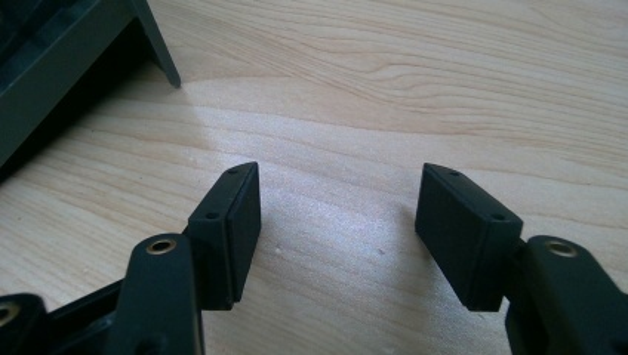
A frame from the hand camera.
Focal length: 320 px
**From this vantage point, how far off is point 216,212?**
Looks like 6.7 centimeters.

**From this vantage point, how far off is point 291,58?**
Looks like 14.6 centimeters.

**From this vantage point, how far off is point 212,93?**
Looks like 13.6 centimeters.

**From this vantage point, how far off is point 366,265?**
Looks like 10.1 centimeters.

**From this vantage point, how far off is point 188,329?**
Looks like 4.5 centimeters.

